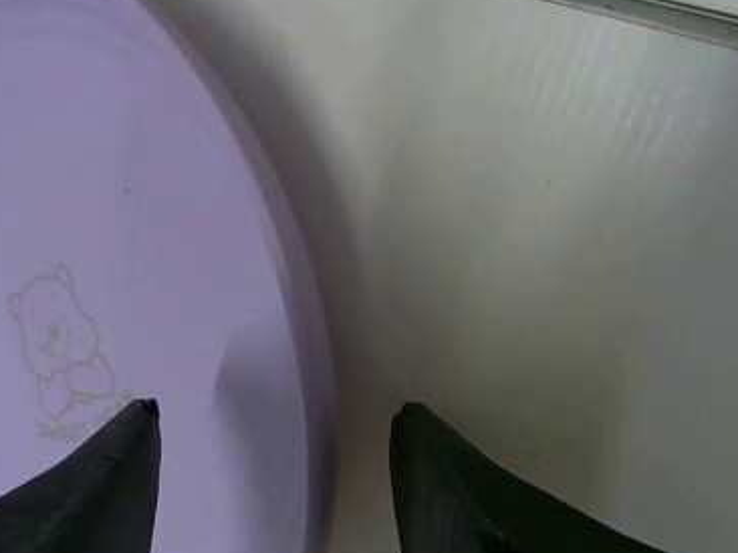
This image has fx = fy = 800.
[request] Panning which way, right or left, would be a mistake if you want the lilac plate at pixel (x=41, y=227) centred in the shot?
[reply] right
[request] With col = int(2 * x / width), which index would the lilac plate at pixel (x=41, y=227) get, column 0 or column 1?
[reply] column 0
